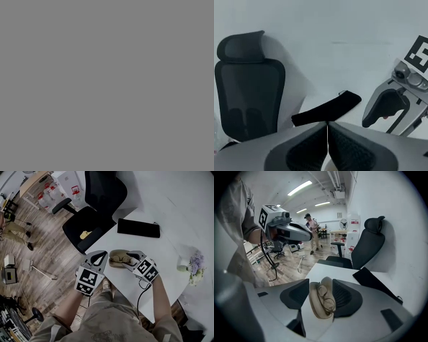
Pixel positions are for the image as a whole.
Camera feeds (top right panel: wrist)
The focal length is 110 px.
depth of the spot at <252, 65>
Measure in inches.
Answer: 20.1 inches.
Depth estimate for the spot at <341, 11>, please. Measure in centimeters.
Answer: 44.5 centimeters.
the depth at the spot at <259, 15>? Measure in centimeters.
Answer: 48.5 centimeters.
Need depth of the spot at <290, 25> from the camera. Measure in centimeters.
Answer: 50.0 centimeters.
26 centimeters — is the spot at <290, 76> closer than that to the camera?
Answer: No.
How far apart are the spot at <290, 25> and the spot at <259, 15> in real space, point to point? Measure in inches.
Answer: 7.9 inches.
